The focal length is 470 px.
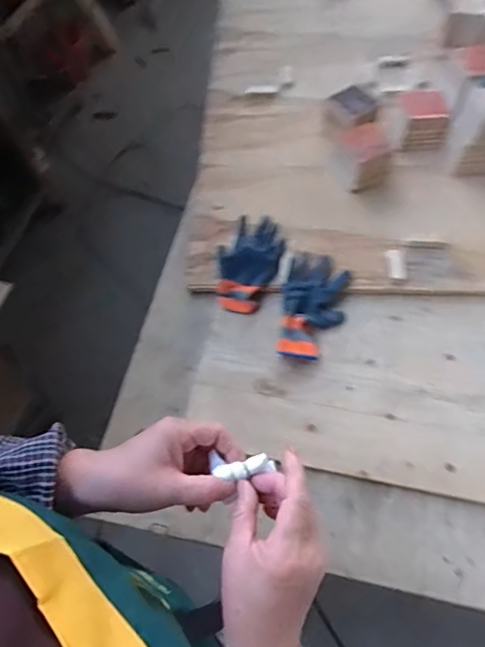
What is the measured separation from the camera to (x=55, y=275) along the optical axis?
144.5 centimetres

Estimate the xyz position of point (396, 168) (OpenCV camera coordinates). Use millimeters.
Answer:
(304, -306, 932)

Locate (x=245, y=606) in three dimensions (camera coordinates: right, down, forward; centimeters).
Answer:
(0.2, 19.7, 32.8)

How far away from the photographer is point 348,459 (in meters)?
0.746

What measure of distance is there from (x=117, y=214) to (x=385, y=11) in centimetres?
89.7

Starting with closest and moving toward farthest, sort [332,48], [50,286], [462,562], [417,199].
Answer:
[462,562] < [417,199] < [332,48] < [50,286]

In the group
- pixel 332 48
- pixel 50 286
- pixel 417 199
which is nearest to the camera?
pixel 417 199

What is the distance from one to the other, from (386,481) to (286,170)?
0.592m

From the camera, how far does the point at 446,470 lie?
2.413 feet

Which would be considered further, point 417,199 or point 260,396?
point 417,199

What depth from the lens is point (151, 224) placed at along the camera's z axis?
149.0cm

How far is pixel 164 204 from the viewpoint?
1502 millimetres

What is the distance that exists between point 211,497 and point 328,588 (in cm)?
106.1

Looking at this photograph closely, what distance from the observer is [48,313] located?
59.62 inches

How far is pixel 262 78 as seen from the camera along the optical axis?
3.199 feet

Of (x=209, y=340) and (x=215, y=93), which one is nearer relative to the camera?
(x=209, y=340)

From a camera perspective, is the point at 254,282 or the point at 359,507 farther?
the point at 254,282

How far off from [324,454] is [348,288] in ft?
0.954

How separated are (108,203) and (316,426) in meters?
0.910

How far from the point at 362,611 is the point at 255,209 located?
41.45 inches

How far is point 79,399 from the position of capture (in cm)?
157.3

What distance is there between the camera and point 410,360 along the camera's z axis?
802 millimetres

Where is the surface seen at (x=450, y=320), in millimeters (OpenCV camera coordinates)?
(365, -5, 826)
